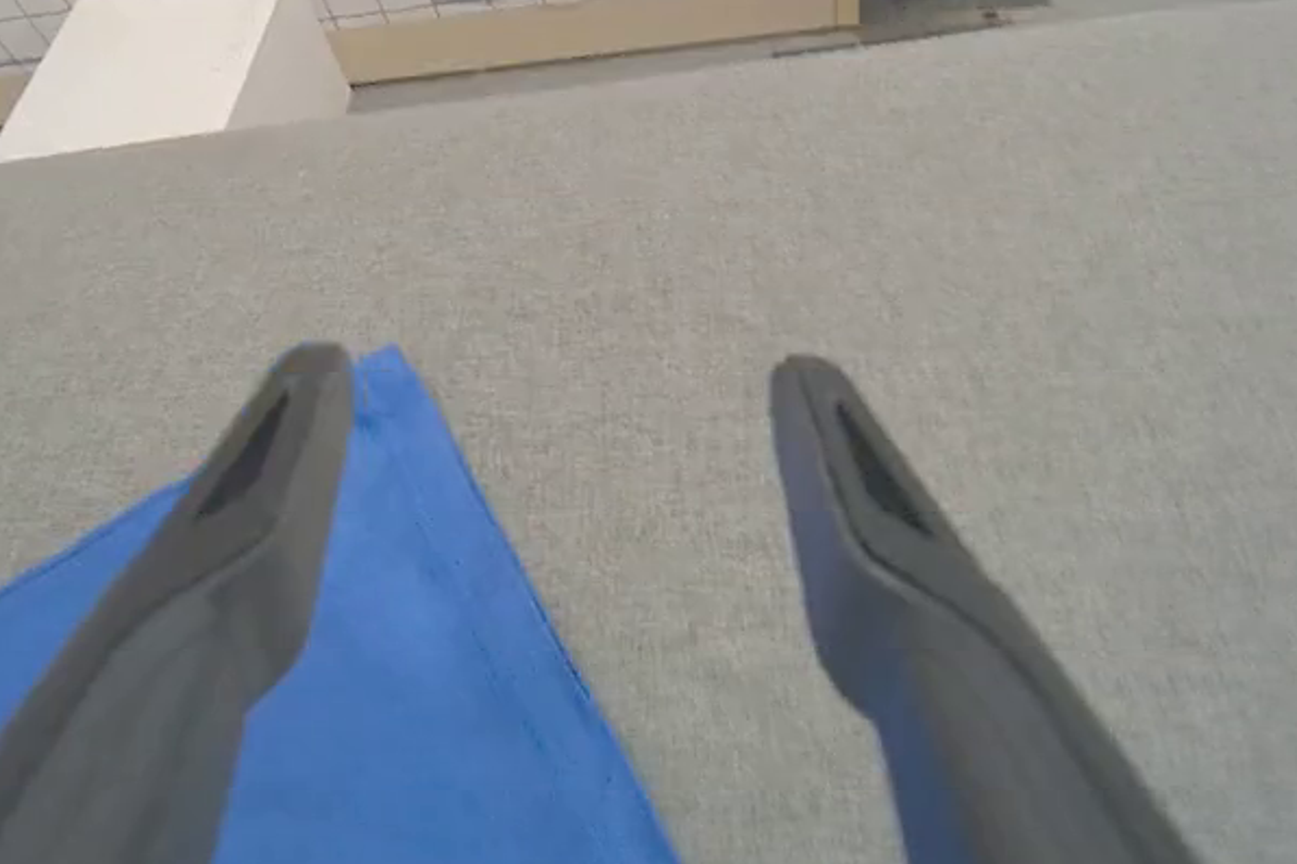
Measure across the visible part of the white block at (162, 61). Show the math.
True size ≈ 25.4 cm
Endpoints: (31, 80), (324, 39)
Size in the image = √((324 − 31)² + (80 − 39)²) = 296 px
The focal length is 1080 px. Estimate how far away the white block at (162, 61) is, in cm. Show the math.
Depth = focal length × true size / size in the image = 1080 × 25.4 / 296 = 92.7 cm
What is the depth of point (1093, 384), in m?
0.277
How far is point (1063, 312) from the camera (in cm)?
29.4
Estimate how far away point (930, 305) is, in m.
0.304
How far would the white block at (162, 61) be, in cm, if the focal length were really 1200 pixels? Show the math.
Depth = focal length × true size / size in the image = 1200 × 25.4 / 296 = 103.0 cm
